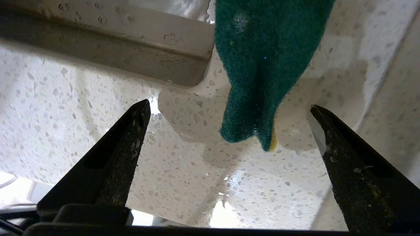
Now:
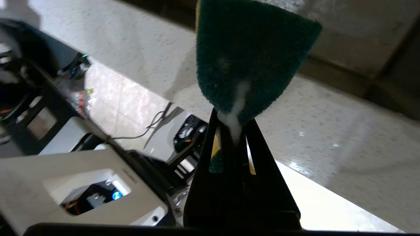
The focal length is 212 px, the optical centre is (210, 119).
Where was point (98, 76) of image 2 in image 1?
out of view
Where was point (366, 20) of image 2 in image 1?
out of view
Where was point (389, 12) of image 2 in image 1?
out of view
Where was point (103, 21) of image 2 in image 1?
out of view
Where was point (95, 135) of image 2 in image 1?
out of view
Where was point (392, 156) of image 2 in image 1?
[168, 139]
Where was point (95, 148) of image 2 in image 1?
out of view
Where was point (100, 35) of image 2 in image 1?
out of view
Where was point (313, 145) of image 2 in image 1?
[79, 149]
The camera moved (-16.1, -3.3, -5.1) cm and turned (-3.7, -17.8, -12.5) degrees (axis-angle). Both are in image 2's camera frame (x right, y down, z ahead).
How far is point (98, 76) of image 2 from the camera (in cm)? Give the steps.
Same point in image 1: out of view, so can't triangulate
Estimated depth: about 162.4 cm
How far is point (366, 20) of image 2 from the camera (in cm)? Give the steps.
Same point in image 1: out of view, so can't triangulate
Estimated depth: about 34.1 cm
